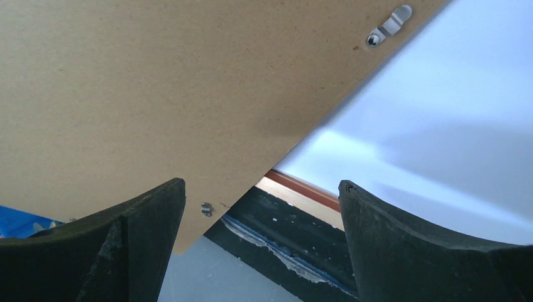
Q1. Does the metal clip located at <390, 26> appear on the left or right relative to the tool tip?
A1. right

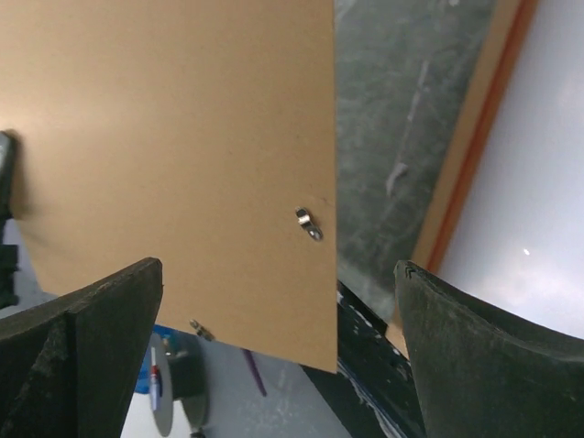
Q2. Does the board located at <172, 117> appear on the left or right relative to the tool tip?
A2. left

